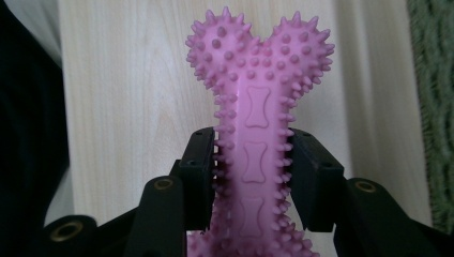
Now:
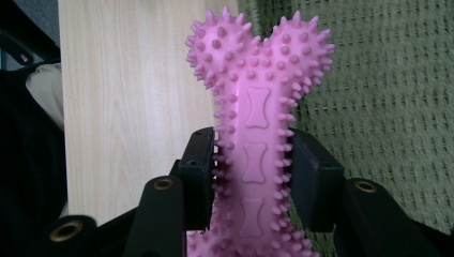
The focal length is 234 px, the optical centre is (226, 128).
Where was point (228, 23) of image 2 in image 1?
moved
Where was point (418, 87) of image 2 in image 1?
out of view
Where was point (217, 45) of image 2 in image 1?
moved
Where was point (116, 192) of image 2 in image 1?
[155, 150]
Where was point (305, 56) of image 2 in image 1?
moved
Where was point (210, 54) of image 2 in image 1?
moved
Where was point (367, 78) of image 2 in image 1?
out of view
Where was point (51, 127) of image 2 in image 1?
[41, 60]
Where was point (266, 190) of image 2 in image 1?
moved
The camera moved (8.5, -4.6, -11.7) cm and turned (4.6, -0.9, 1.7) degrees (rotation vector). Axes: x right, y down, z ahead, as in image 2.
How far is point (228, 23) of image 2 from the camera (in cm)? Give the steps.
Match in image 1: it moved, so can't triangulate
Depth by eye ~ 7.8 cm
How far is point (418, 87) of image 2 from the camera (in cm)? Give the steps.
Match in image 1: out of view, so can't triangulate
Depth by eye ~ 24.9 cm
